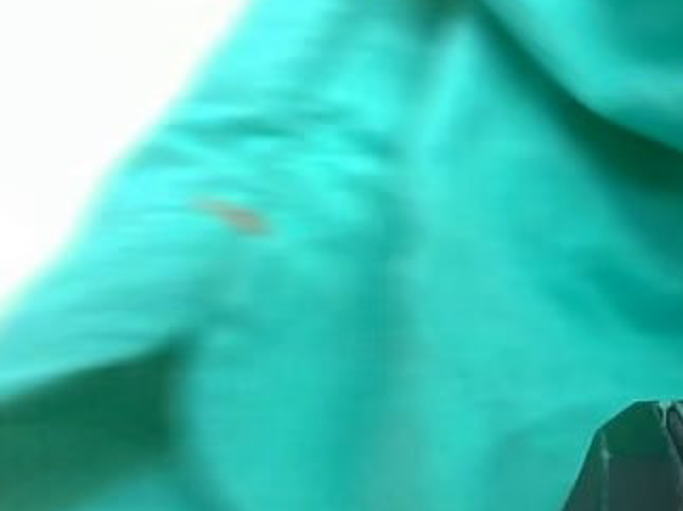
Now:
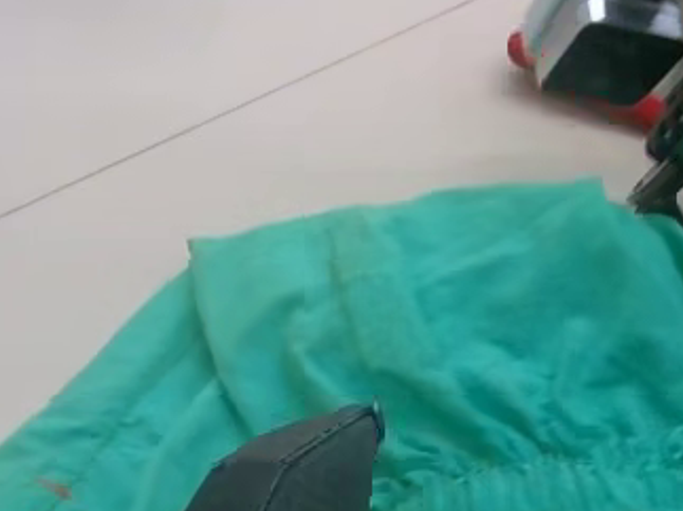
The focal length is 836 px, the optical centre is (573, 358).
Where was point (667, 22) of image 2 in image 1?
out of view
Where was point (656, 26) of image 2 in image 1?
out of view
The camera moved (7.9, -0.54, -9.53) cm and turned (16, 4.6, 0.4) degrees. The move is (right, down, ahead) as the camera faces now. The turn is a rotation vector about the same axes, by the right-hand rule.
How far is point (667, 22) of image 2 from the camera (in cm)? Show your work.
In image 1: out of view, so can't triangulate
Depth: about 26.2 cm
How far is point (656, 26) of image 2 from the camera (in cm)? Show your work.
In image 1: out of view, so can't triangulate
Depth: about 26.0 cm
